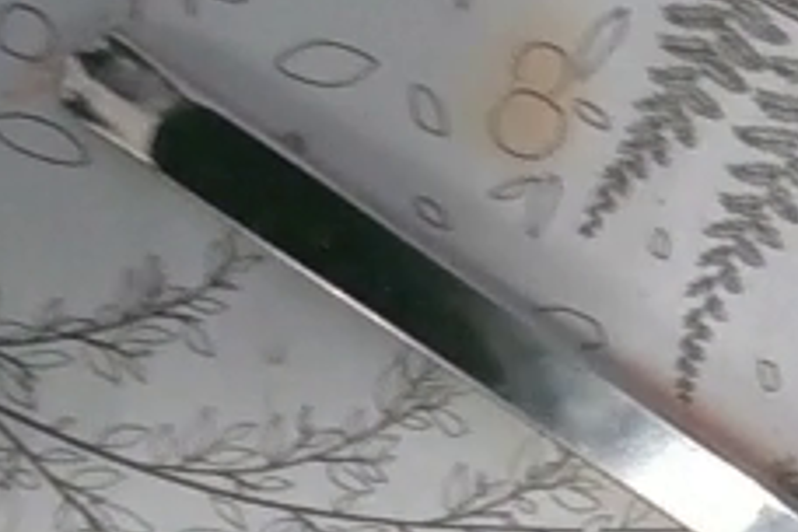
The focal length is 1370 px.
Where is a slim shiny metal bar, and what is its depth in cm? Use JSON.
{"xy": [117, 85], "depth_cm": 14.2}
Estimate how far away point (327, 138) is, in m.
0.15
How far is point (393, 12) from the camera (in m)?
0.15
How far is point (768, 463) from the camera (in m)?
0.18
